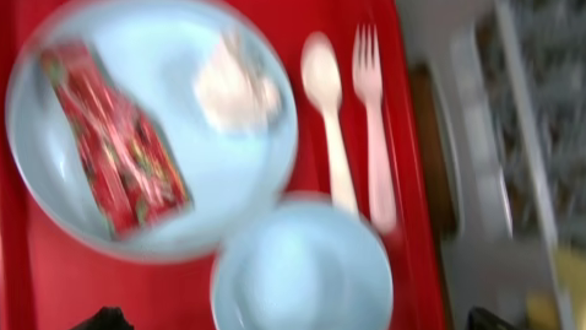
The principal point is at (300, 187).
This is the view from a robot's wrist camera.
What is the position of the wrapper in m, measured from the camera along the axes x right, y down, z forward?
-0.111, -0.005, 0.268
